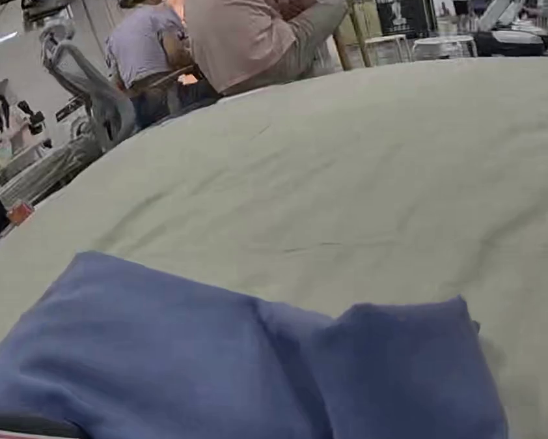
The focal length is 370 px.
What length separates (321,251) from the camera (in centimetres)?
20.7

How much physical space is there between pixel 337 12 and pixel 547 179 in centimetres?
148.1

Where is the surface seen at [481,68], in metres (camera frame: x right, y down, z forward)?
(0.353, -0.301, 0.587)

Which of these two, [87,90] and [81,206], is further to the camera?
[87,90]

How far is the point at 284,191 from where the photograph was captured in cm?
30.0

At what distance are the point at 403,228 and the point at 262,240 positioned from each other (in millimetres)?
89

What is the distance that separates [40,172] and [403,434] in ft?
7.337

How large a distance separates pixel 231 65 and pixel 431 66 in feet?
2.675

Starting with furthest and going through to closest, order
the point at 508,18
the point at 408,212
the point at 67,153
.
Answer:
the point at 508,18
the point at 67,153
the point at 408,212

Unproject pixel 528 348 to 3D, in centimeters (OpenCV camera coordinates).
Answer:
(9.5, 4.4, 10.9)

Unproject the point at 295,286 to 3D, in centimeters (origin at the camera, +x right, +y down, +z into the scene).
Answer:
(1.1, 3.4, 18.8)

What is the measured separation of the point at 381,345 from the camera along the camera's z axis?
9.7 centimetres

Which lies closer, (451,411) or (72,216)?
(451,411)

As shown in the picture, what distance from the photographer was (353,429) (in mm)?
91

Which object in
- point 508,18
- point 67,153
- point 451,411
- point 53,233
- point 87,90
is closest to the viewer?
point 451,411

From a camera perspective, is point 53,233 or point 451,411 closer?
point 451,411

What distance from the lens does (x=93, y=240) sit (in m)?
0.395

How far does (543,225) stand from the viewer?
0.165 metres

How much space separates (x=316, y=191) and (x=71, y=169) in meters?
2.091

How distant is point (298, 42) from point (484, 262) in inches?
54.07

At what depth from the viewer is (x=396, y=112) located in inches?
16.53

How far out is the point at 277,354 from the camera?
0.420ft

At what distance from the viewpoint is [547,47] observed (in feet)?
8.643
